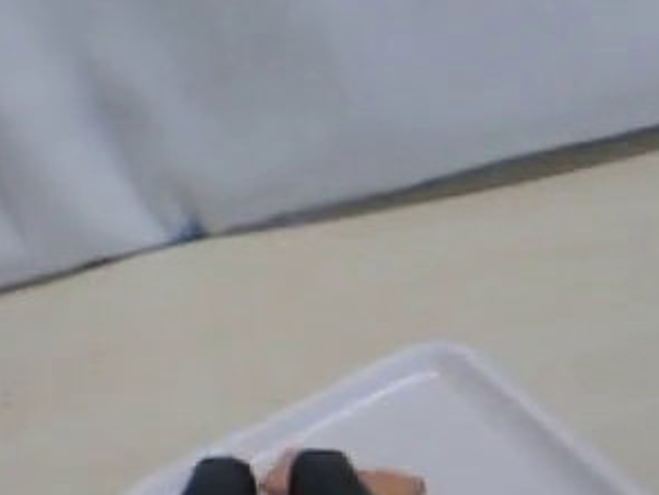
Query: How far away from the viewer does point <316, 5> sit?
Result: 65.8 cm
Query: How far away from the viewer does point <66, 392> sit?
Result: 65.4 cm
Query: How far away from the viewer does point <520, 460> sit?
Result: 46.4 cm
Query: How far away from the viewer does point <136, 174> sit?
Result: 76.1 cm
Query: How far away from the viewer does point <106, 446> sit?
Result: 58.1 cm
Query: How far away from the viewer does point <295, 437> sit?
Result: 53.1 cm
